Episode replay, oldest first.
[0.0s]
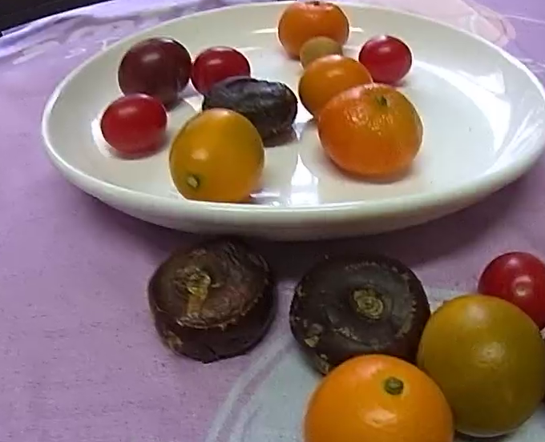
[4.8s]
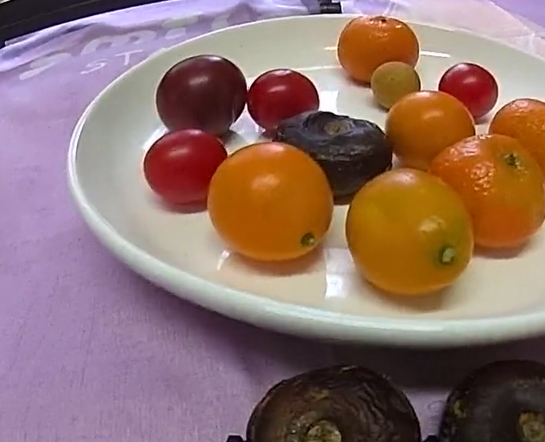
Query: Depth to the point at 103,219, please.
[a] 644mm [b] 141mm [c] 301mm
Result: b
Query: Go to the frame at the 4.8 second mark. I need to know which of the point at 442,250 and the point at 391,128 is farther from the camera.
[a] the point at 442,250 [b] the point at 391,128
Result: b
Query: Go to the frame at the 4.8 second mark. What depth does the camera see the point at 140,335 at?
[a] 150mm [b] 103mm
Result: a
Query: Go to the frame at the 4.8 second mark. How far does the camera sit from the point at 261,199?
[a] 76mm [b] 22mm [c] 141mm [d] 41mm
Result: c
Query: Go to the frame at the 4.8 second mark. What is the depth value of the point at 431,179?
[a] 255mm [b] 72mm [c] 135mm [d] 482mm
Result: c
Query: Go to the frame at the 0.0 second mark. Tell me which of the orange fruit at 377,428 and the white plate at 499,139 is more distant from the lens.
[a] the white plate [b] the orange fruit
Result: a
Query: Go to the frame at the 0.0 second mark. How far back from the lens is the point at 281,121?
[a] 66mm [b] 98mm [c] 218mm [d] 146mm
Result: c
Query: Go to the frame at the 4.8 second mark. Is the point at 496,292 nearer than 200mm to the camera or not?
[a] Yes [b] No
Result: a
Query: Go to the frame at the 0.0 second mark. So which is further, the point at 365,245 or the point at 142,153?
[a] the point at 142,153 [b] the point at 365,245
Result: a
